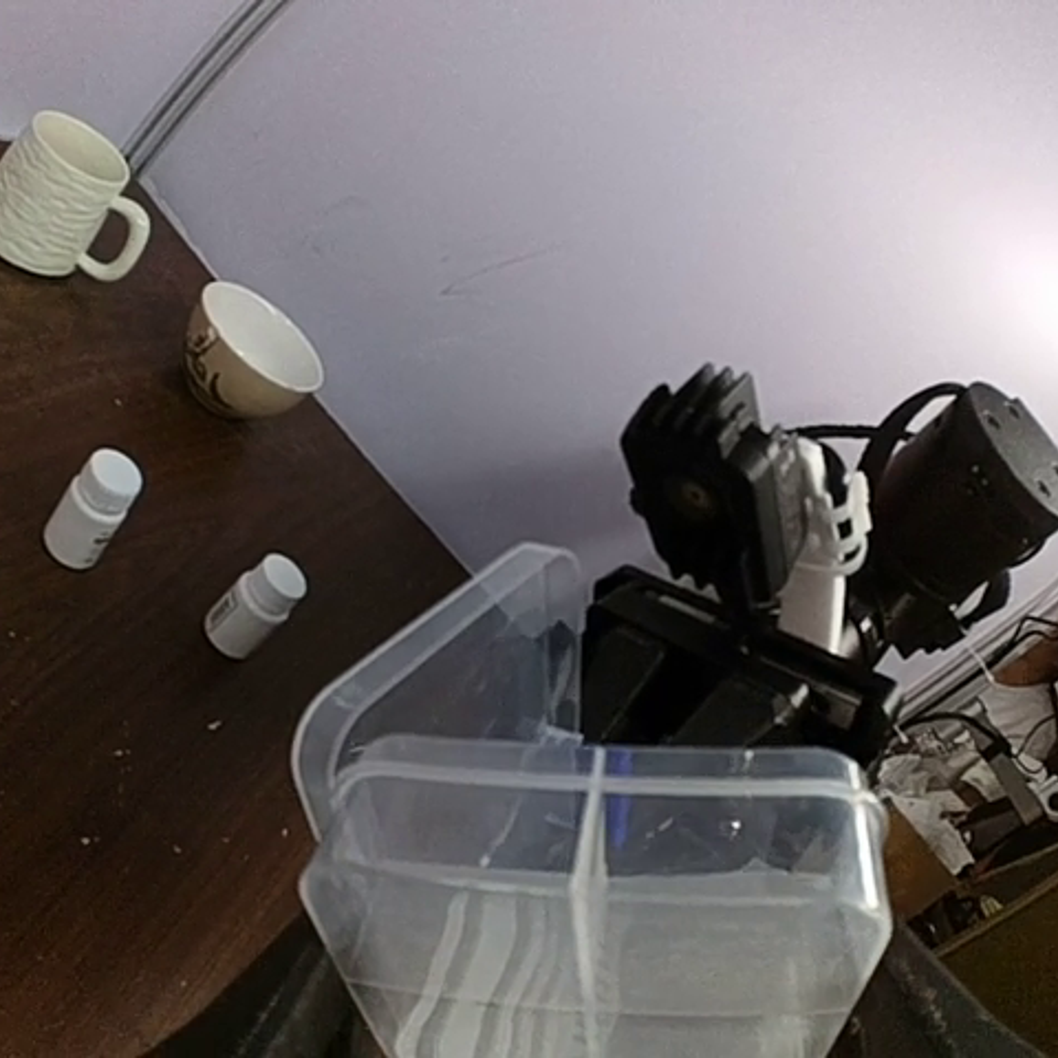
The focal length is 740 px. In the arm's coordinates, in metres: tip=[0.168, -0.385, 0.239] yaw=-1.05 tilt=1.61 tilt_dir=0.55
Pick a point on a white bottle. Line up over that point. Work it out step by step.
White bottle: at (98, 497)
Going straight down, the gripper lands: below the image
Error right in the image ≈ -0.156 m
Error up in the image ≈ 0.215 m
Image right, in the arm's axes = (cos(yaw), sin(yaw)) = (cos(-1.05), sin(-1.05)) = (0.498, -0.867)
Image up, in the arm's axes = (-sin(yaw), cos(yaw)) = (0.867, 0.498)
Move = error right * image right + error up * image up = -0.156 * (0.498, -0.867) + 0.215 * (0.867, 0.498) = (0.109, 0.242) m
Target = tip + move = (0.168, -0.385) + (0.109, 0.242) = (0.277, -0.143) m
Distance to move = sqrt(0.109^2 + 0.242^2) = 0.265 m
Lined up to begin with (within 0.02 m)? 0.265 >= 0.02, so no
